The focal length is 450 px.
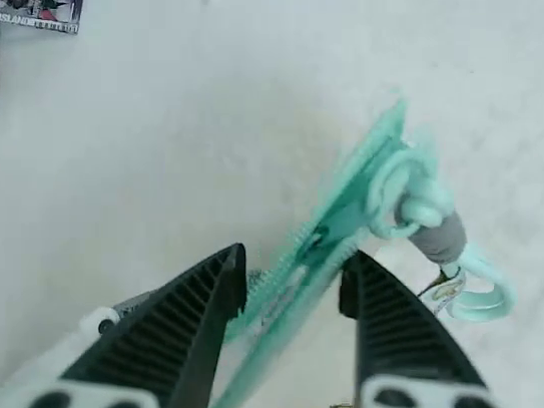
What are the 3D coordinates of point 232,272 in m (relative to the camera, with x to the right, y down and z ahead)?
(-0.011, 0.019, 0.128)

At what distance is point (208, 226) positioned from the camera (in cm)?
36.2

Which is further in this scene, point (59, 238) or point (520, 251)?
point (59, 238)

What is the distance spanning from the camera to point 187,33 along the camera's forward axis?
403mm

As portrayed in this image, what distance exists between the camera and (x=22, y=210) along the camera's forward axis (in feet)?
1.35

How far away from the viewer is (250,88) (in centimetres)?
37.7

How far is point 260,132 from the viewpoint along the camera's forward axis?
36.7cm

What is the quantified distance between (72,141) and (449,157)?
32.2cm

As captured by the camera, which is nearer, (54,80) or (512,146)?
(512,146)

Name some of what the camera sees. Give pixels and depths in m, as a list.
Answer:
- small printed card (26, 1): 0.424 m

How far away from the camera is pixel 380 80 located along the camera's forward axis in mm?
347

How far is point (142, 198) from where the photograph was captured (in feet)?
1.25

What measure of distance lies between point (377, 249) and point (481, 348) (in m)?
0.09

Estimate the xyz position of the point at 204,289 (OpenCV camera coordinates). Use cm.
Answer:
(-1.7, 2.2, 11.6)

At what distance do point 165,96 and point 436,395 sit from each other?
0.36m

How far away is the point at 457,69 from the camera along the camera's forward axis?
0.33 m

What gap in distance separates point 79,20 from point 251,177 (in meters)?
0.25
